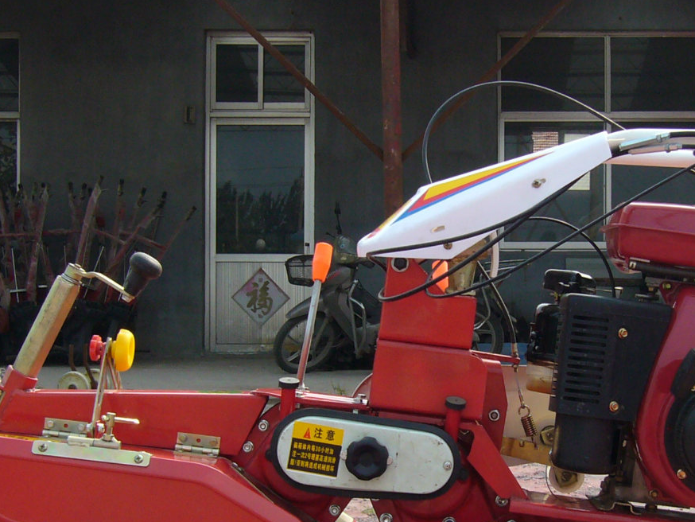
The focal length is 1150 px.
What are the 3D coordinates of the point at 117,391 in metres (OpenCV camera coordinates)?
(-0.60, 0.34, 3.07)

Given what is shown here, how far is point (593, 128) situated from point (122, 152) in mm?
5709

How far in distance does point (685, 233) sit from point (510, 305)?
9782mm

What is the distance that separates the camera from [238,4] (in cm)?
1395

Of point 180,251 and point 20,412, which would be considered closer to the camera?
point 20,412

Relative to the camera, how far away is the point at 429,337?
3002 mm

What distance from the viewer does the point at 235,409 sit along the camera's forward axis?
306 centimetres

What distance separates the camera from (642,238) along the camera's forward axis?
285cm

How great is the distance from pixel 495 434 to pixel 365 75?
11.2 m

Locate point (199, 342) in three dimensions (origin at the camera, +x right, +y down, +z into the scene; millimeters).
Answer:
(-1756, 987, 13936)

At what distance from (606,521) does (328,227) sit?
11118mm

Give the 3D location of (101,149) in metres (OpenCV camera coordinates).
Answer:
(-2.92, -1.30, 14.18)

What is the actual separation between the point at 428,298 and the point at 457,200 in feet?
0.93

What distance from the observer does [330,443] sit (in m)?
2.88

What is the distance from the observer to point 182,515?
9.15 ft

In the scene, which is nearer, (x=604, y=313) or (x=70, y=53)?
(x=604, y=313)

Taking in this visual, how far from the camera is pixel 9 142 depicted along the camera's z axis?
14548 mm

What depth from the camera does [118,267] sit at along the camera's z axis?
531 inches

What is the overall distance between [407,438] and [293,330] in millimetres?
8761

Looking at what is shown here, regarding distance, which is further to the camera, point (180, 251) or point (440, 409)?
point (180, 251)

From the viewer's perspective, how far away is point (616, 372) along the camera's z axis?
112 inches
